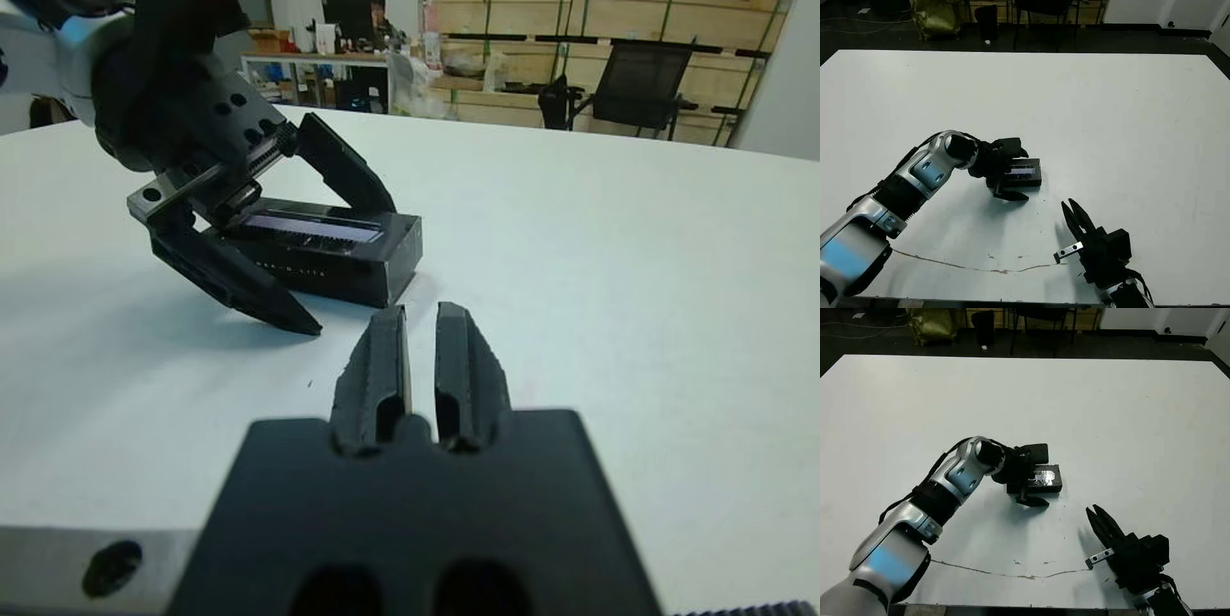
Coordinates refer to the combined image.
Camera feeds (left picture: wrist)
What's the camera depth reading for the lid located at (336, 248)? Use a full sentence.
The lid located at (336, 248) appears at a camera distance of 20.4 centimetres.
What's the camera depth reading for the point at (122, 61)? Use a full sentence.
The point at (122, 61) appears at a camera distance of 16.9 centimetres.
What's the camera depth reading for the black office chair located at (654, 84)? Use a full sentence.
The black office chair located at (654, 84) appears at a camera distance of 184.9 centimetres.
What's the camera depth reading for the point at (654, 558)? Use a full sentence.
The point at (654, 558) appears at a camera distance of 11.1 centimetres.
